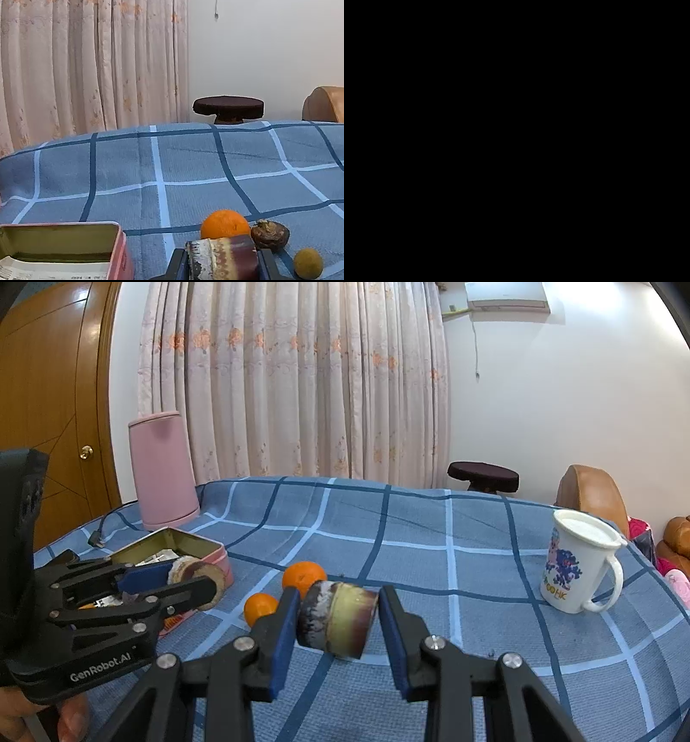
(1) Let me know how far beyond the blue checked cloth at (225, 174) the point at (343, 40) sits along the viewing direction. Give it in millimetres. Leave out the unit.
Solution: 1610
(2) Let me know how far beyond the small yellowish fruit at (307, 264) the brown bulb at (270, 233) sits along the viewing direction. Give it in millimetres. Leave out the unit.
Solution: 43
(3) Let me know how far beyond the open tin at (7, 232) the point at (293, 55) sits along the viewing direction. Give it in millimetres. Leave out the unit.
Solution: 2046
